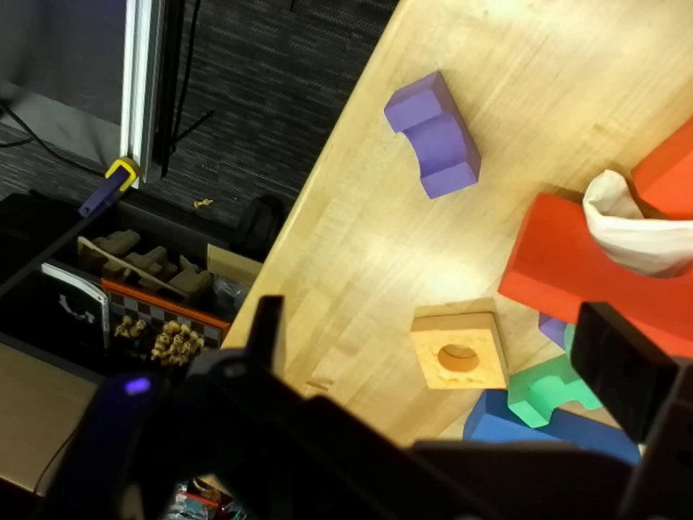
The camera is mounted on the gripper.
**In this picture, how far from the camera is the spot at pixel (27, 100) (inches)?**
About 24.1 in.

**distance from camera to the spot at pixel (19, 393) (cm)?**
Around 116.1 cm.

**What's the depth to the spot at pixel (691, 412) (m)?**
Roughly 0.099 m.

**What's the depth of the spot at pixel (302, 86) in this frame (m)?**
I'd say 1.445 m.

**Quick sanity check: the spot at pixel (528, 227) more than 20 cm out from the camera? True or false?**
True.

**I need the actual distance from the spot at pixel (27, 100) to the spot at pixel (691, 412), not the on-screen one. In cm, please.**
Around 70.7 cm, point to point.

